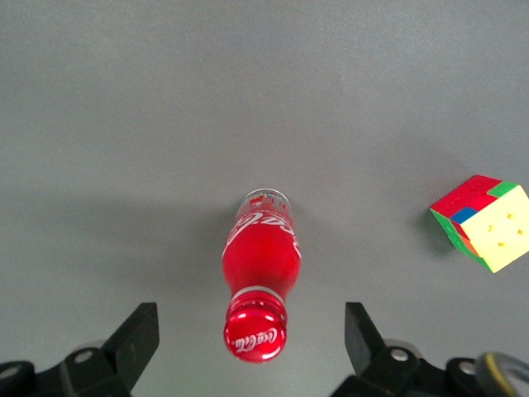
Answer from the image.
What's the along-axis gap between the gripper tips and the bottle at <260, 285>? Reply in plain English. Looking down the gripper's axis, the fingertips are behind the bottle at <260, 285> by 1.4 centimetres.
